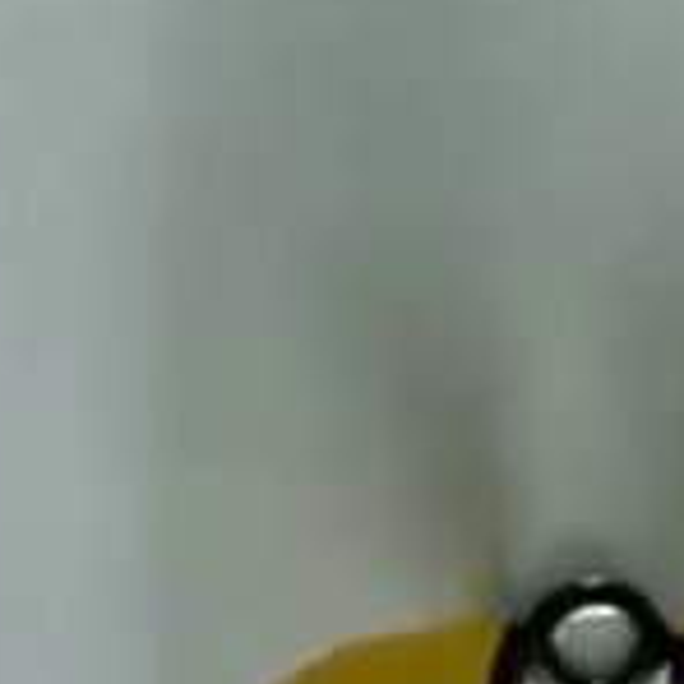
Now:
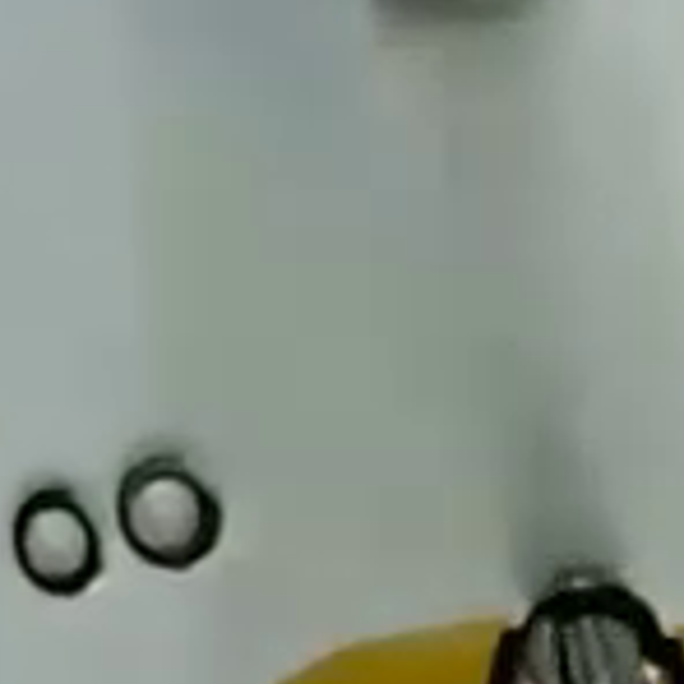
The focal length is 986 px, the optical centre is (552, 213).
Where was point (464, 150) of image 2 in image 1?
out of view
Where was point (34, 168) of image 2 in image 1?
out of view
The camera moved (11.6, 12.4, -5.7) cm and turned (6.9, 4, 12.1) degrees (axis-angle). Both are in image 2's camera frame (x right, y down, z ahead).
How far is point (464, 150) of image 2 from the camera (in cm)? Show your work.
Same point in image 1: out of view, so can't triangulate
Depth ≈ 16.2 cm
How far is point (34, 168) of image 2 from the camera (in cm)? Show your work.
Same point in image 1: out of view, so can't triangulate
Depth ≈ 16.0 cm
